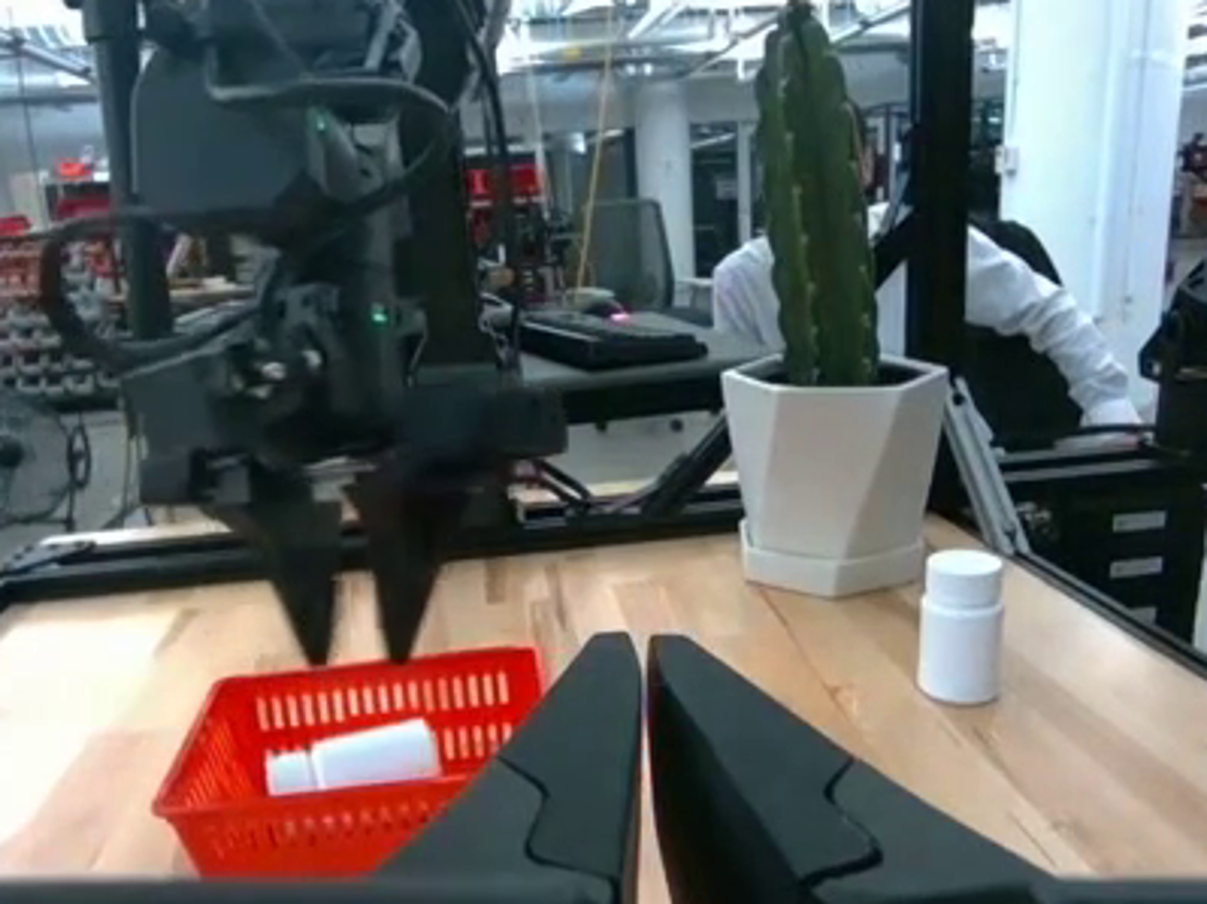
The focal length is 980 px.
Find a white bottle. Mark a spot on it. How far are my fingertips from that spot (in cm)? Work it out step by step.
Where the fingertips would meet: at (644, 676), depth: about 11.0 cm
White bottle: at (963, 572), depth: about 47.9 cm
Ahead = object depth - fingertip depth = 47.9 - 11.0 = 36.9 cm
Right of the fingertips: about 19.1 cm
Down from the fingertips: about 1.4 cm
Total distance = sqrt(ahead^2 + right^2 + down^2) = sqrt(36.9^2 + 19.1^2 + 1.4^2) = 41.6 cm
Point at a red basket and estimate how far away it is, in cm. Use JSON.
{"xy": [325, 832], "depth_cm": 35.6}
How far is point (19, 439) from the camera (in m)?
3.267
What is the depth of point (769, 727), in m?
0.080
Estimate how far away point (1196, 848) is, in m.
0.368
